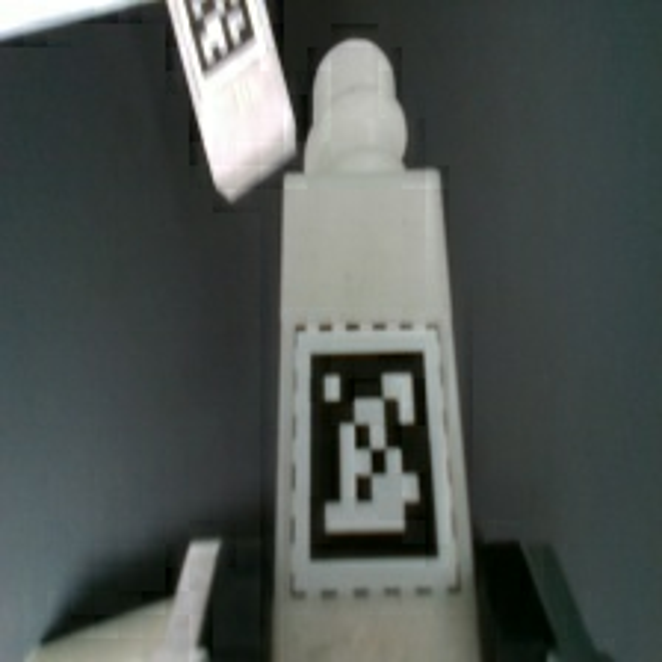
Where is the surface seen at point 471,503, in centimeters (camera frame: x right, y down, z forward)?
(5.8, 4.3, 19.9)

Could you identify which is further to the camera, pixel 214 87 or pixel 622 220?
pixel 622 220

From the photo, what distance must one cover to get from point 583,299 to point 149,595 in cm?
19.4

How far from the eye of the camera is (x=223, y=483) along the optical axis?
0.192 metres

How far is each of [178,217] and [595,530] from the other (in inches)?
7.54

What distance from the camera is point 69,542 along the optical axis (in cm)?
18.7

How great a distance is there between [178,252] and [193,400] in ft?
0.112

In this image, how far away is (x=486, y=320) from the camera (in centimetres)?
19.8

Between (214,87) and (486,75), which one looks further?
(486,75)

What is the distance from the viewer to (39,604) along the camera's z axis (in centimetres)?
18.6

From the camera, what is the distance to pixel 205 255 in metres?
0.189

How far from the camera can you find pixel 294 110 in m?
0.190

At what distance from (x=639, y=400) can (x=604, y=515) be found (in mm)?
32

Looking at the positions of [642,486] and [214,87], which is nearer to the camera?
[214,87]

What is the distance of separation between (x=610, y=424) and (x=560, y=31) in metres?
0.097

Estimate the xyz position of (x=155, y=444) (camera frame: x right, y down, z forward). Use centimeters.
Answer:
(-7.3, 2.7, 19.0)

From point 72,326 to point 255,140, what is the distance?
0.089 meters

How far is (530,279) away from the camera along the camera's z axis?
0.652 ft

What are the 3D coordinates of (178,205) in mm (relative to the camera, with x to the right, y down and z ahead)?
(-63, -27, 188)

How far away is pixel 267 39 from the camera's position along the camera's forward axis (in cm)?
15.9

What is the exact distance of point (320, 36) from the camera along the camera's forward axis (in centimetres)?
19.1
